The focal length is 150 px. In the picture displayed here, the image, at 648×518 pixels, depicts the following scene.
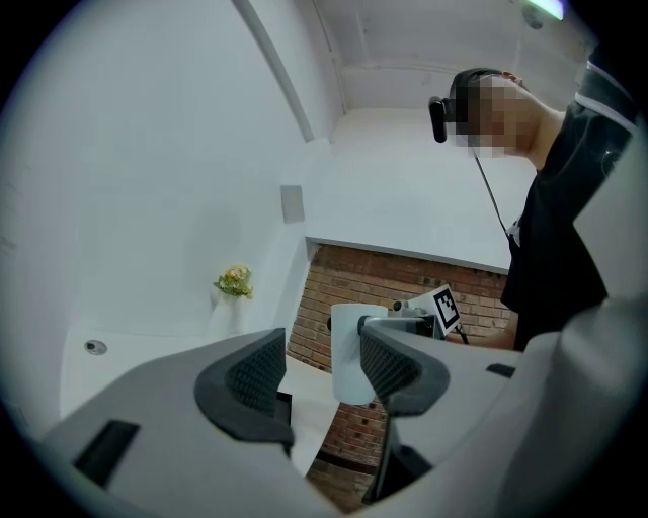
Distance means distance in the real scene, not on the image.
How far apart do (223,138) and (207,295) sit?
628mm

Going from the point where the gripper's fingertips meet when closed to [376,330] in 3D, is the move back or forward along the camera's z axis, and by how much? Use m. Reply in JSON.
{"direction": "back", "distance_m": 0.025}

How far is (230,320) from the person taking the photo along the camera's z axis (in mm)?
510

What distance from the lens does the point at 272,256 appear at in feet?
2.74

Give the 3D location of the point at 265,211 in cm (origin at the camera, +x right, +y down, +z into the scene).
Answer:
(-30.0, -24.3, 75.0)

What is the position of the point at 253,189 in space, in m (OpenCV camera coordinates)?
(-0.330, -0.327, 0.651)

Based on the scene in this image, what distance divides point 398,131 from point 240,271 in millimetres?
1531

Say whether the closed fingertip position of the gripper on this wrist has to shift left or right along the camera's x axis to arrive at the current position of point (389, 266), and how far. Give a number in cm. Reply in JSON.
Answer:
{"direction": "right", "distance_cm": 37.2}

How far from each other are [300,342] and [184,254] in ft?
2.46

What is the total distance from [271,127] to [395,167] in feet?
2.59

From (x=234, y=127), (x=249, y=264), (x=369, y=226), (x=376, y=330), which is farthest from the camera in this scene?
(x=369, y=226)

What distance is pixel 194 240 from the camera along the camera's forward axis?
45.0 centimetres

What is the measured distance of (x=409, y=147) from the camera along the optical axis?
0.90 meters

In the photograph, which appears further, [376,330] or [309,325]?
[309,325]

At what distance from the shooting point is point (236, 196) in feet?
1.89

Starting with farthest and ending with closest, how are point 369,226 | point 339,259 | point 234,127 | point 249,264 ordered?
point 339,259 > point 369,226 > point 249,264 > point 234,127

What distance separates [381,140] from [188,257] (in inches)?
56.57

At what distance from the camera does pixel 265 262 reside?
811mm

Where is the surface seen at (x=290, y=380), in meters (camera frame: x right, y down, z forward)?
(-0.116, 0.428, 0.444)

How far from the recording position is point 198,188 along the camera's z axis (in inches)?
16.57

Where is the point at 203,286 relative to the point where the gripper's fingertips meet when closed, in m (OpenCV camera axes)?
(-0.477, 0.057, 0.391)

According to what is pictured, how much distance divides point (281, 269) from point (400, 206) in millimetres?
745

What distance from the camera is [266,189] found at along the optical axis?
72.7cm

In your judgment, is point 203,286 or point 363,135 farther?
point 363,135

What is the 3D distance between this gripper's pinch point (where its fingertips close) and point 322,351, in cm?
83.3

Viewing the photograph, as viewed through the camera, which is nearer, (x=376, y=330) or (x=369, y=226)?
(x=376, y=330)

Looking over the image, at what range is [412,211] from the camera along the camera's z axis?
2.480ft
